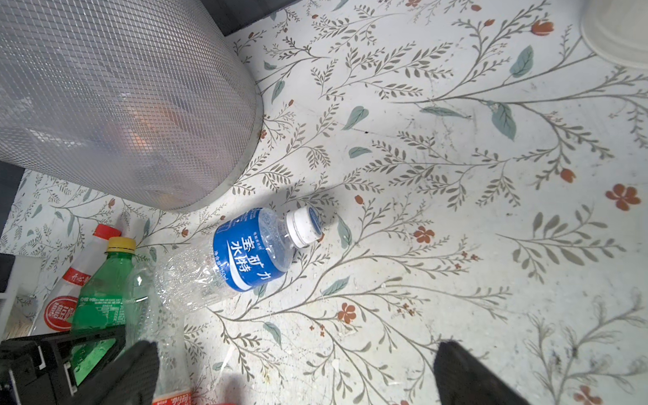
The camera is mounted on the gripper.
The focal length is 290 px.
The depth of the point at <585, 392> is 19.2 centimetres.
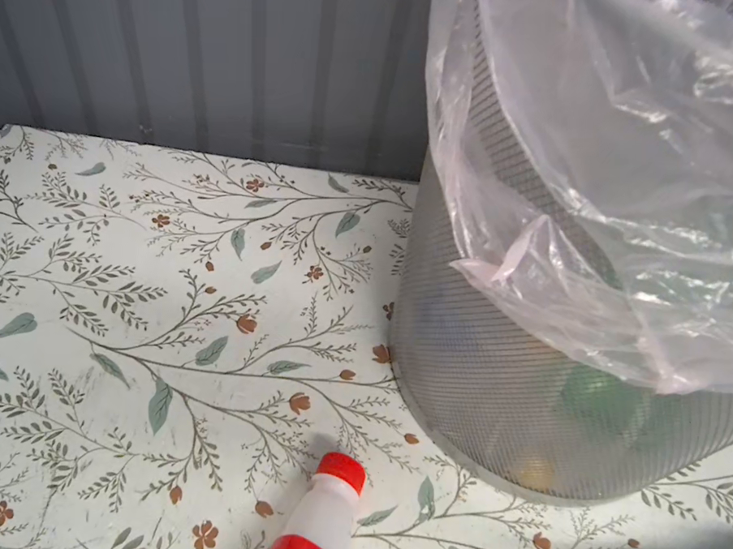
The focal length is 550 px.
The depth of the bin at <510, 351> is 27.5 centimetres.
